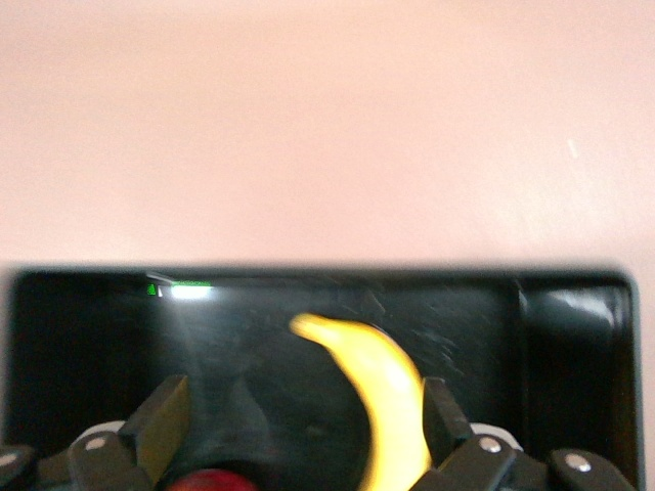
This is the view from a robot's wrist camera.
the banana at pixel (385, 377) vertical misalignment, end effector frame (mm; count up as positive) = -30
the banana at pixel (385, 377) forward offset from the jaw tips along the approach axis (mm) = 92
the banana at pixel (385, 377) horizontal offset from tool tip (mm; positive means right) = +46
